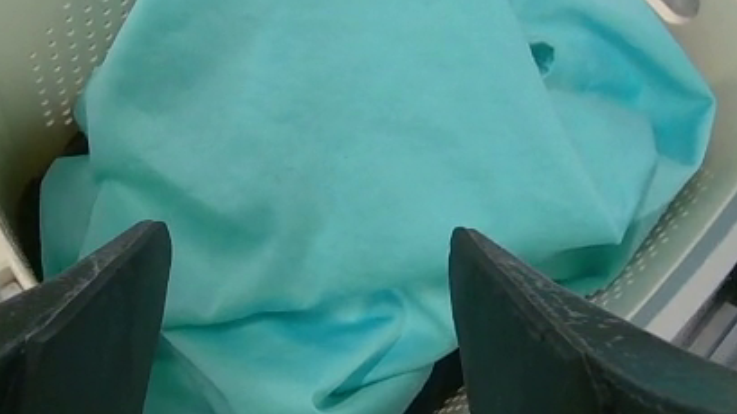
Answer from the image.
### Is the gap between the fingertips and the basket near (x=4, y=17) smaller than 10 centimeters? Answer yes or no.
no

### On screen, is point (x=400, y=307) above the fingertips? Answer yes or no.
no

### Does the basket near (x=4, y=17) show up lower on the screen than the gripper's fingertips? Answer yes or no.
no

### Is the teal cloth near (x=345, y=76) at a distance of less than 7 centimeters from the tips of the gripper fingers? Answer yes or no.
no

